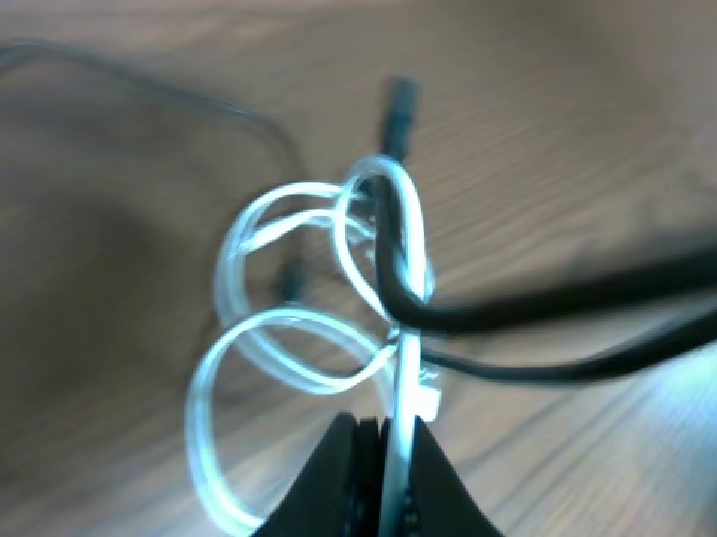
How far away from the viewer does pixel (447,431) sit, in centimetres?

22.2cm.

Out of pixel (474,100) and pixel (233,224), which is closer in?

Pixel (233,224).

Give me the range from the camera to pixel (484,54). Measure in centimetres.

30.7cm.

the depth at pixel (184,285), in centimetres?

19.9cm.

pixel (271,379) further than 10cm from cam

Yes.

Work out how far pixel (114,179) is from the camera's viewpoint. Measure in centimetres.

20.1cm.

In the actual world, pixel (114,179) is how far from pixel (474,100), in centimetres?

20.3cm.

